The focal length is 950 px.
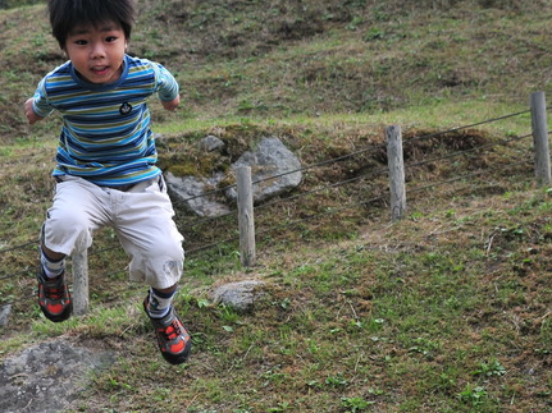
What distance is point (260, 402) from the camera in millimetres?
8278

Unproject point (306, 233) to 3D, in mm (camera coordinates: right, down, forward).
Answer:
(363, 334, 11884)

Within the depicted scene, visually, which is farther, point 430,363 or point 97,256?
point 97,256

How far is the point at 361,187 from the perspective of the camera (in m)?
12.8

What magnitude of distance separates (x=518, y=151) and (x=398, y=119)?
2.23 m

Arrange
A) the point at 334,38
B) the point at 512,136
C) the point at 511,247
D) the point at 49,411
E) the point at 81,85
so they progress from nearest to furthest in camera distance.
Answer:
the point at 81,85, the point at 49,411, the point at 511,247, the point at 512,136, the point at 334,38

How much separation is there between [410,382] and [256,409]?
1330 millimetres

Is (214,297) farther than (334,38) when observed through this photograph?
No

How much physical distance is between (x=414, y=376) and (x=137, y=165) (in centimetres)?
462

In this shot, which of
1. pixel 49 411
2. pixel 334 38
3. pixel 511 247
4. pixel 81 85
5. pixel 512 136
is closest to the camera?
pixel 81 85

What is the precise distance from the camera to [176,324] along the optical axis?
475cm

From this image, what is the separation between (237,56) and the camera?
62.8 feet

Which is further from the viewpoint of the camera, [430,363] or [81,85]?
[430,363]

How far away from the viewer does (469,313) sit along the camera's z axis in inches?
360

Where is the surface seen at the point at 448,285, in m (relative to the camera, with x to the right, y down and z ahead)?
(1.66, 0.78, 9.61)

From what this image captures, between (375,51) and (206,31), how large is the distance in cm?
376

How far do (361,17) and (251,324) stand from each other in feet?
39.1

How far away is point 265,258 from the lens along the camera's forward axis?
36.3 ft

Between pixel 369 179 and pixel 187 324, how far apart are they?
435 cm

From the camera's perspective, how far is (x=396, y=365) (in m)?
8.58

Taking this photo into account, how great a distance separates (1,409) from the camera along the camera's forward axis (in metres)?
8.51

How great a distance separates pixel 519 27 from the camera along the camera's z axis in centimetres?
1882

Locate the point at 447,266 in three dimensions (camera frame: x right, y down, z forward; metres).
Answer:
(1.70, 0.61, 9.92)
